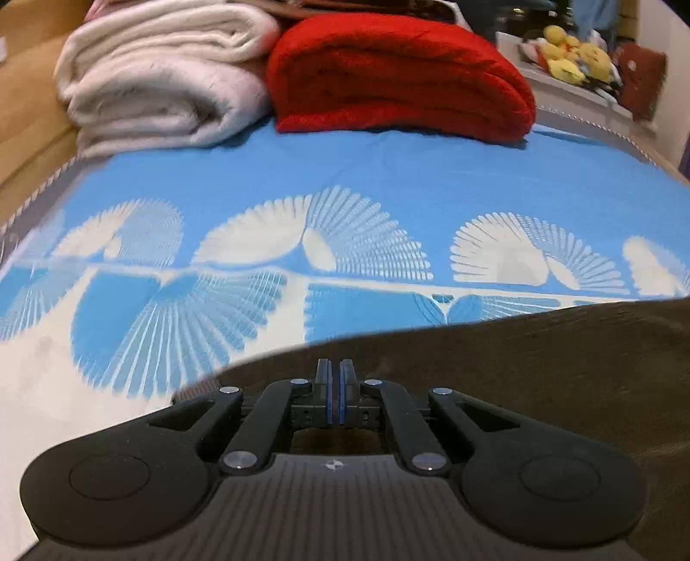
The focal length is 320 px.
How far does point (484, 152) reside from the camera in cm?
56.7

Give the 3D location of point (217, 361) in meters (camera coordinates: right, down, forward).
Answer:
(-0.105, 0.065, 0.263)

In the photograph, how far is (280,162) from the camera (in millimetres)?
518

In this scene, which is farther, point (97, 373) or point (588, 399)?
point (97, 373)

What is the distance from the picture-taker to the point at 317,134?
59.9 cm

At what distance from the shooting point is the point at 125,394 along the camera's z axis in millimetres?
233

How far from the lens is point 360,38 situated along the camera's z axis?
0.443 m

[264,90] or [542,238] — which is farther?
[264,90]

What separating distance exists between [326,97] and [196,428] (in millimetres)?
642

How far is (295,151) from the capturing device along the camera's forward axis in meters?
0.547

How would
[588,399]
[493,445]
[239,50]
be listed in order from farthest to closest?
[239,50] > [588,399] > [493,445]

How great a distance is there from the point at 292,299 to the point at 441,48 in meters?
0.518

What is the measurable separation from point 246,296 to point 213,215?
171 mm

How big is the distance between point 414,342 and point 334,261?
13.2 cm

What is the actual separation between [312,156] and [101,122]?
0.579 meters

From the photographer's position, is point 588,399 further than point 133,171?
No

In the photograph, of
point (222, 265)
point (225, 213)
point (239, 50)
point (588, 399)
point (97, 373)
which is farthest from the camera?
point (239, 50)

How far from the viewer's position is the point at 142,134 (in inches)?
23.16

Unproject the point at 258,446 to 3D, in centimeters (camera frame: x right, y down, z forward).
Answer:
(-1.8, 3.6, 6.5)

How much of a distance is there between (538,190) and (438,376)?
0.441 meters

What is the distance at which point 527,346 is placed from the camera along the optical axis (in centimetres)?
25.8

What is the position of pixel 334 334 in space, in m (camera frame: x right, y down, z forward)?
(-0.003, 0.041, 0.284)

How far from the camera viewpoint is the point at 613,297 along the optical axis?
0.305 meters
